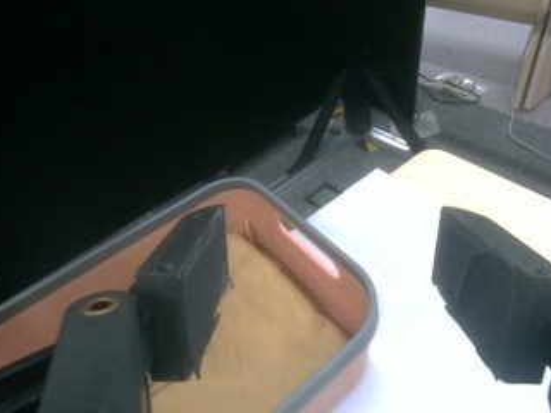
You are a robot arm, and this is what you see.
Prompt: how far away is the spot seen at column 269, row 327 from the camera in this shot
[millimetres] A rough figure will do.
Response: 305

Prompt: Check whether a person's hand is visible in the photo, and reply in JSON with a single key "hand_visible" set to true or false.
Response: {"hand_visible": false}

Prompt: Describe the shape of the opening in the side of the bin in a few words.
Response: An elongated, rounded slot

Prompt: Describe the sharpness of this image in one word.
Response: Soft

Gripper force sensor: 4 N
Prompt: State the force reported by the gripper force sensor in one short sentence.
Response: The gripper force sensor reads 4 N.

